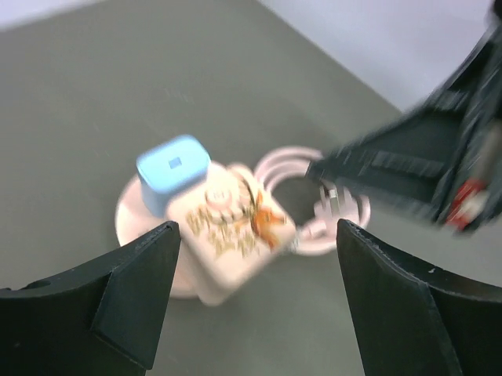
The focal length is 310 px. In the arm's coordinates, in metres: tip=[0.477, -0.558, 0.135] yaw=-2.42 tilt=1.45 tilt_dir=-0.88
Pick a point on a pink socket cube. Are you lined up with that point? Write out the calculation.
Pink socket cube: at (234, 227)
Going straight down, the gripper lands at: (252, 235)
Offset right in the image ≈ -0.009 m
Offset up in the image ≈ 0.004 m
Image right, in the arm's axes = (cos(yaw), sin(yaw)) = (cos(-2.42), sin(-2.42)) = (-0.751, -0.661)
Image up, in the arm's axes = (-sin(yaw), cos(yaw)) = (0.661, -0.751)
Move = offset right × image right + offset up × image up = -0.009 × (-0.751, -0.661) + 0.004 × (0.661, -0.751) = (0.009, 0.003) m
Goal = tip + move = (0.477, -0.558) + (0.009, 0.003) = (0.486, -0.555) m
Distance to move = √(0.009² + 0.003²) = 0.009 m
Lined up (within 0.02 m)? 0.009 < 0.02, so yes
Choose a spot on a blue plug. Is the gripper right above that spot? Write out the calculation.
Blue plug: at (173, 172)
Going straight down, the gripper lands at: (252, 235)
Offset right in the image ≈ -0.046 m
Offset up in the image ≈ 0.043 m
Image right, in the arm's axes = (cos(yaw), sin(yaw)) = (cos(-2.42), sin(-2.42)) = (-0.751, -0.661)
Image up, in the arm's axes = (-sin(yaw), cos(yaw)) = (0.661, -0.751)
Move = offset right × image right + offset up × image up = -0.046 × (-0.751, -0.661) + 0.043 × (0.661, -0.751) = (0.063, -0.002) m
Goal = tip + move = (0.477, -0.558) + (0.063, -0.002) = (0.540, -0.560) m
Distance to move = √(0.063² + (-0.002)²) = 0.063 m
Lined up (within 0.02 m)? 0.063 ≥ 0.02, so no
